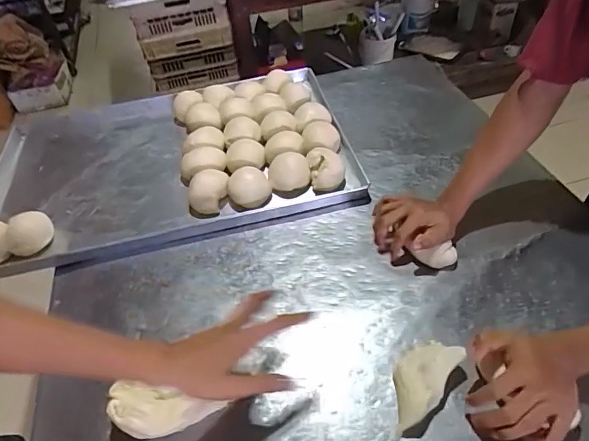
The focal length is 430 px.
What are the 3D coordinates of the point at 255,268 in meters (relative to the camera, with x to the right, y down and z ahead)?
(-0.062, 0.078, 0.685)

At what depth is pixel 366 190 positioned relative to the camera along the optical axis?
76.5 centimetres

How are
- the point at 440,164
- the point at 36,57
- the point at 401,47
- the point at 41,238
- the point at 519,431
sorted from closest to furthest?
1. the point at 519,431
2. the point at 41,238
3. the point at 440,164
4. the point at 36,57
5. the point at 401,47

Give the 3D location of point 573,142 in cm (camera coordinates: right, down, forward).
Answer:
(113.3, -31.9, 169.5)

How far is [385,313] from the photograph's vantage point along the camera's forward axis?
60.8 centimetres

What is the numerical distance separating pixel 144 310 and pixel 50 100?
217.4 cm

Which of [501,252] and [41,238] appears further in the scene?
[41,238]

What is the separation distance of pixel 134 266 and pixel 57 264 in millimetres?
126

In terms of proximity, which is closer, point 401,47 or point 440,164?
point 440,164

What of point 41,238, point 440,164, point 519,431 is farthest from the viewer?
point 440,164

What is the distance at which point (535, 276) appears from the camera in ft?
2.066

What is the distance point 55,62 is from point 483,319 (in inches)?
96.46

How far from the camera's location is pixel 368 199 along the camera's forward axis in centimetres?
77.6

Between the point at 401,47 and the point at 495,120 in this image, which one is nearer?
the point at 495,120

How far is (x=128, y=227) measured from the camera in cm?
76.6

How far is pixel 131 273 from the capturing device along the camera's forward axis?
0.698m

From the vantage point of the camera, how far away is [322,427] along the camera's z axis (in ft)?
1.674

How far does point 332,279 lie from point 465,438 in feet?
0.895

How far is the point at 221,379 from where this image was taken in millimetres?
423

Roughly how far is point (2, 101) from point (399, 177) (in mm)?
2282

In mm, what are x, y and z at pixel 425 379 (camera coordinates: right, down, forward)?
(159, 193, 511)

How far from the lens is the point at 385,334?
1.927 feet

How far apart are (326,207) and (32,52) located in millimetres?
2192
